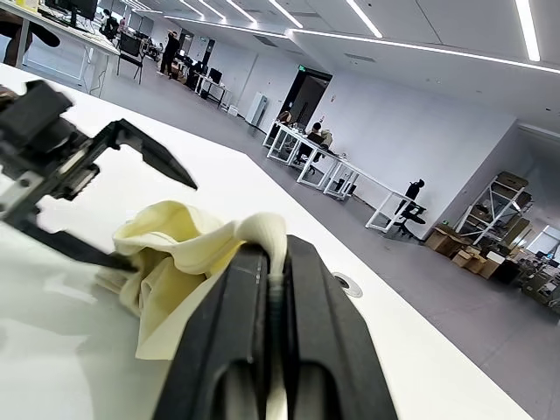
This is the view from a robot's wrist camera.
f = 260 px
Please give distance of the spot at 202,261 from the spot at 124,124. [inches] Answer: Between the spot at 202,261 and the spot at 124,124, the distance is 5.8 inches.
camera to the spot at 202,261 distance pls
[inches] Answer: The spot at 202,261 lies at roughly 5.6 inches from the camera.
Which has more distance from the camera: the spot at 150,344 or the spot at 361,320? Answer: Measured from the camera, the farther of the spot at 361,320 and the spot at 150,344 is the spot at 150,344.
What's the z-distance of the T-shirt seen at 197,254 from the camera? [inches] Answer: From the viewpoint of this photo, the T-shirt seen at 197,254 is 5.7 inches away.
How far do you reckon the T-shirt seen at 197,254 is from the spot at 18,203? [inches] Answer: The 3D distance between the T-shirt seen at 197,254 and the spot at 18,203 comes to 5.3 inches.
Which lies at a shorter distance from the camera: the spot at 350,262 or the spot at 124,124? Answer: Looking at the spot at 350,262 and the spot at 124,124, the camera sits closer to the spot at 124,124.
Would you say the spot at 18,203 sits under 4 inches away from the camera? Answer: No.
What is the depth value of the spot at 380,282? [inches] Answer: Looking through the camera, the spot at 380,282 is about 21.9 inches away.
